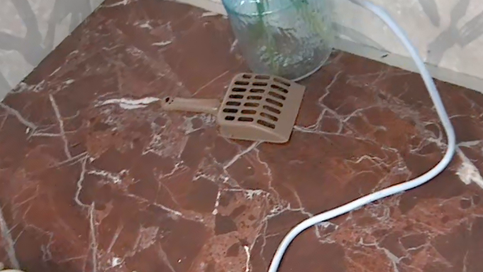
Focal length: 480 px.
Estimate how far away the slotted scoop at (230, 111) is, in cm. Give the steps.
Real span ≈ 8.2 cm
Opposite edges: (227, 137), (236, 75)
Apparent span = √((236 − 227)² + (137 − 75)²) = 63 px
Distance = focal length × real span ÷ apparent span = 480 × 8.2 ÷ 63 = 62.5 cm
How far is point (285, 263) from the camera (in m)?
0.489
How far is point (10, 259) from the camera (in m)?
0.566
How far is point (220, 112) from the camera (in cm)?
59.4
